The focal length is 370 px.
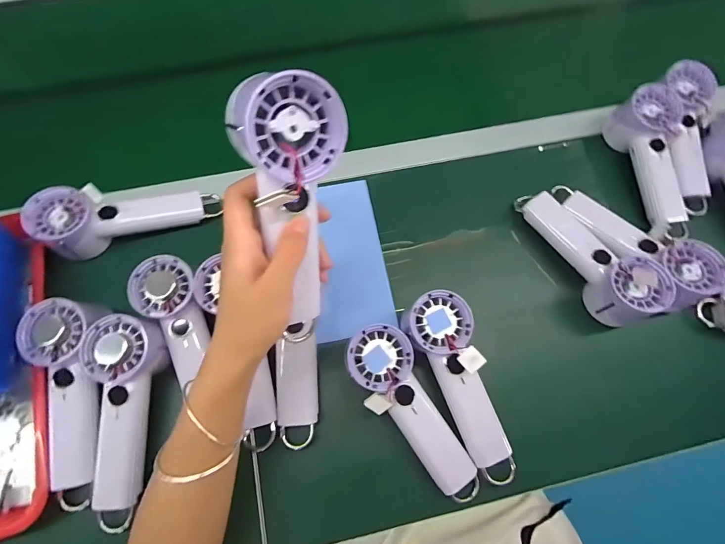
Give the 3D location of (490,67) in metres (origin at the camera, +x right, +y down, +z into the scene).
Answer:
(0.233, -0.373, 0.683)

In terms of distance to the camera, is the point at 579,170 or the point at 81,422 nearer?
the point at 81,422

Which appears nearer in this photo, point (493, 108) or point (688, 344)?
point (688, 344)

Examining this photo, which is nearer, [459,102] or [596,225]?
[596,225]

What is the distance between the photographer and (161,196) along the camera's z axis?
46.4cm

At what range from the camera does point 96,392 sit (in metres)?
0.373

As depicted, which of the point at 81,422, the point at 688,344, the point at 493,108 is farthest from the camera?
the point at 493,108

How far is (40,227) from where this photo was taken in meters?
0.408

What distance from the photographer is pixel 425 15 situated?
0.678m

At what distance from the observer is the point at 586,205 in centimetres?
45.7

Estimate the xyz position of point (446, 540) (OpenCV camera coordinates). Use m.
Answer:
(0.102, 0.325, 0.454)

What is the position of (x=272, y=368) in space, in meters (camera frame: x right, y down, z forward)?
(-0.095, 0.102, 0.395)

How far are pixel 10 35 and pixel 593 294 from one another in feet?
3.417

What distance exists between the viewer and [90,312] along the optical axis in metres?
0.389

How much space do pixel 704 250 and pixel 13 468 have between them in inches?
29.69

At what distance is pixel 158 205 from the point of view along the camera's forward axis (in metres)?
0.456

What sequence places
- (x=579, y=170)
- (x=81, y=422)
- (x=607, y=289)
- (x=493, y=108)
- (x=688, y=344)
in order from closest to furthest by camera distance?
(x=81, y=422) < (x=607, y=289) < (x=688, y=344) < (x=579, y=170) < (x=493, y=108)

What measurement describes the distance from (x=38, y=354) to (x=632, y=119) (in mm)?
725

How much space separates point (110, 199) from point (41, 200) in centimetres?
6.3

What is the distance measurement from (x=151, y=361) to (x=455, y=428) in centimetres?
32.2

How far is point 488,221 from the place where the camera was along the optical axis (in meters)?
0.554

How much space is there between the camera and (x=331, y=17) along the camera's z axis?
0.697 metres

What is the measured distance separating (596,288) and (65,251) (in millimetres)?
593
